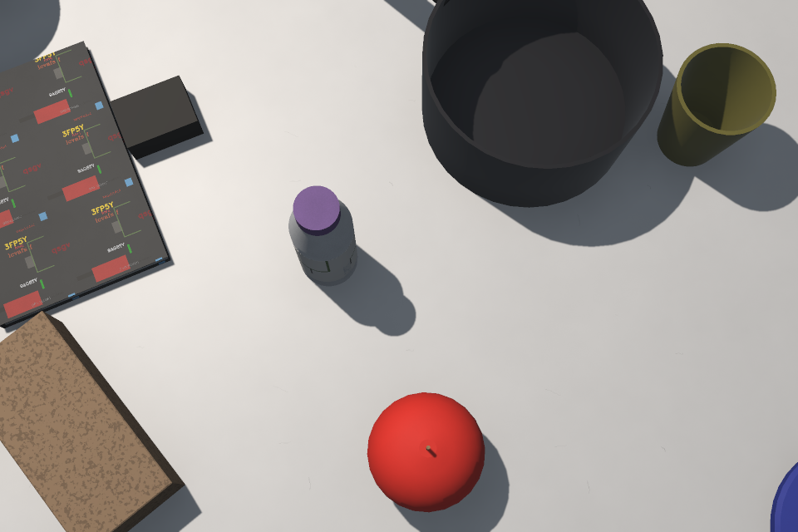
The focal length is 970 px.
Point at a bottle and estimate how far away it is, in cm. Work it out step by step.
Location: (323, 236)
Edge pixels: (293, 245), (352, 226)
Size in the image = √((352 − 293)² + (245 − 226)²) = 62 px
Real size ≈ 4.2 cm
Distance from the camera = focal length × real size / size in the image = 970 × 4.2 / 62 = 65.7 cm
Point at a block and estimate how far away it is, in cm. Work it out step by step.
Location: (156, 117)
Edge pixels: (121, 131), (191, 104)
Size in the image = √((191 − 121)² + (131 − 104)²) = 75 px
Real size ≈ 5.7 cm
Distance from the camera = focal length × real size / size in the image = 970 × 5.7 / 75 = 73.7 cm
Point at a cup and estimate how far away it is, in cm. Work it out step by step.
Location: (717, 100)
Edge pixels: (656, 136), (764, 63)
Size in the image = √((764 − 656)² + (136 − 63)²) = 130 px
Real size ≈ 9.8 cm
Distance from the camera = focal length × real size / size in the image = 970 × 9.8 / 130 = 73.1 cm
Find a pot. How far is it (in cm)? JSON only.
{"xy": [536, 92], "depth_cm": 77.3}
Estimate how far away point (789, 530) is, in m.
0.68
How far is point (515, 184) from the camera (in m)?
0.70
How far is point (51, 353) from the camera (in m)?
0.68
